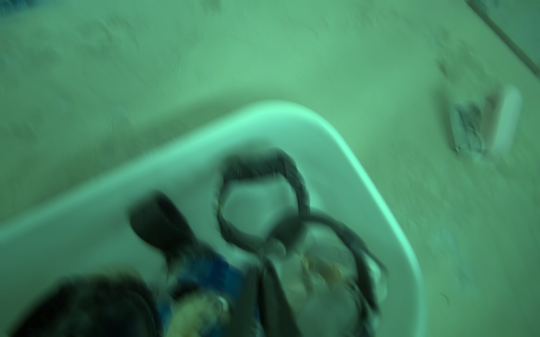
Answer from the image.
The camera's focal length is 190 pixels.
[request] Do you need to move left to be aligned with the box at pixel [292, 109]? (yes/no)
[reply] no
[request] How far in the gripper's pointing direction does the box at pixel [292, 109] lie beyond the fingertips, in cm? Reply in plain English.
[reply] Along the gripper's pointing direction, the box at pixel [292, 109] lies ahead of the fingertips by 6.8 centimetres.
